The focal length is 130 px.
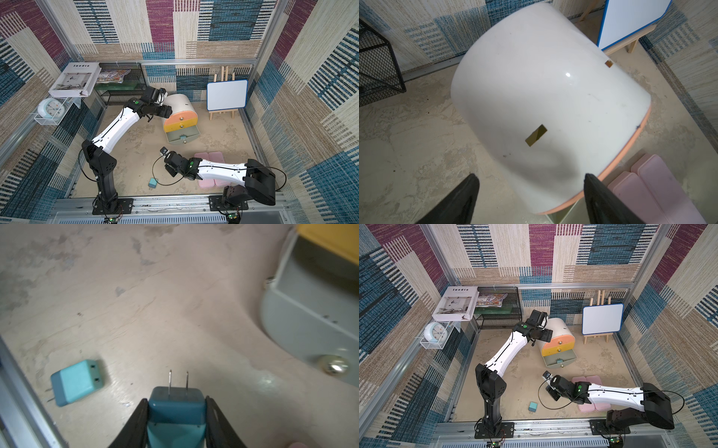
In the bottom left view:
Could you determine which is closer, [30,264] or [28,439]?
[28,439]

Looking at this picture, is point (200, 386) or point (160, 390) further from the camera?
point (200, 386)

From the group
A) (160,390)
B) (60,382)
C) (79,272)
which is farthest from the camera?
(79,272)

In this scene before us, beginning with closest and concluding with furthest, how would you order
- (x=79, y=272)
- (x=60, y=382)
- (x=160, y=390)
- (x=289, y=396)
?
(x=160, y=390) → (x=60, y=382) → (x=289, y=396) → (x=79, y=272)

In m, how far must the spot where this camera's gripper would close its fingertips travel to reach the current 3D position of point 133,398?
0.11

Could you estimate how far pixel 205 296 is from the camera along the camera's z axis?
221mm

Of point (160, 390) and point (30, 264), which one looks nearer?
point (160, 390)

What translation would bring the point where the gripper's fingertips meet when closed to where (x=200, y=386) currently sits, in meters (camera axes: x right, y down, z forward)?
(0.033, 0.021, 0.091)

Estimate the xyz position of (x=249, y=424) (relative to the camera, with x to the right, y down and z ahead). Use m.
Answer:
(0.101, 0.117, 0.176)

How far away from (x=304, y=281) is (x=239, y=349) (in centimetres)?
18.5

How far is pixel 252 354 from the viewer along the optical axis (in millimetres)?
200

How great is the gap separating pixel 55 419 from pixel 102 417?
63 mm

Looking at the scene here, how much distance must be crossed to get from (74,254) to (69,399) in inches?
9.13

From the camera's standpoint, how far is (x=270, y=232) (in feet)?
0.86

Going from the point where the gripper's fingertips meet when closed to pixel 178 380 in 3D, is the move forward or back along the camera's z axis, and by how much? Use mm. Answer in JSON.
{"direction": "forward", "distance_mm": 91}

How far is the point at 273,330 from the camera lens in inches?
6.28

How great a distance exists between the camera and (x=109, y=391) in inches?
7.07

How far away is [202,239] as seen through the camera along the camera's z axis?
251mm

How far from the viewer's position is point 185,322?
20.9cm

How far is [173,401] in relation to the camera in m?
0.08

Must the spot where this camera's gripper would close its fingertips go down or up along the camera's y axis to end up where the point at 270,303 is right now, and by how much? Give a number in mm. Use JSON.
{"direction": "up", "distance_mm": 81}

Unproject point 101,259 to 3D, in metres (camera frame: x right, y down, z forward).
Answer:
(-0.140, -0.129, 0.231)

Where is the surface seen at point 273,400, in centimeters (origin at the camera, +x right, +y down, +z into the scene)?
(14.1, 9.0, 18.5)

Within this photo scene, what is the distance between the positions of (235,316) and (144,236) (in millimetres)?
226

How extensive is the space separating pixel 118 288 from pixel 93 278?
49 mm

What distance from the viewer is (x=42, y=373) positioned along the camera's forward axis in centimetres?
18.2

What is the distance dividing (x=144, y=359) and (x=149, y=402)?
0.375 feet
